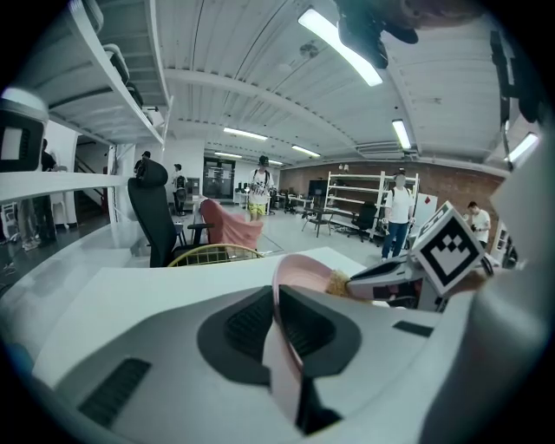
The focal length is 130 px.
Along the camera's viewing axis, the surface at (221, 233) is 131 cm out.
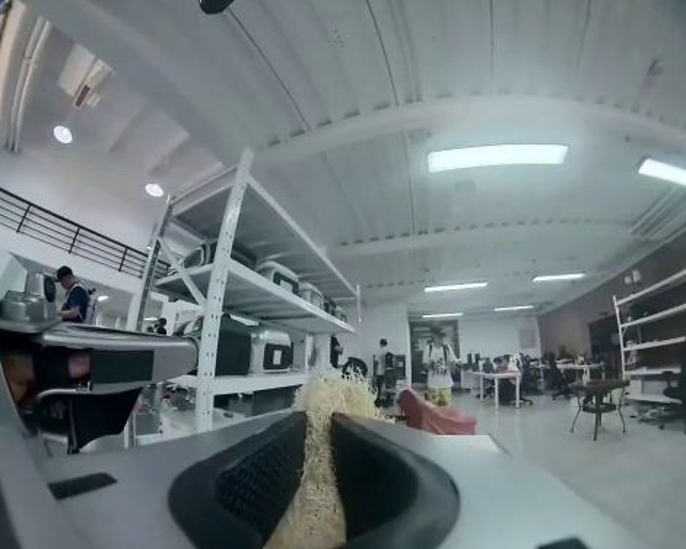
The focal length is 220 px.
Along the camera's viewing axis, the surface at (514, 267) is 399 cm out.
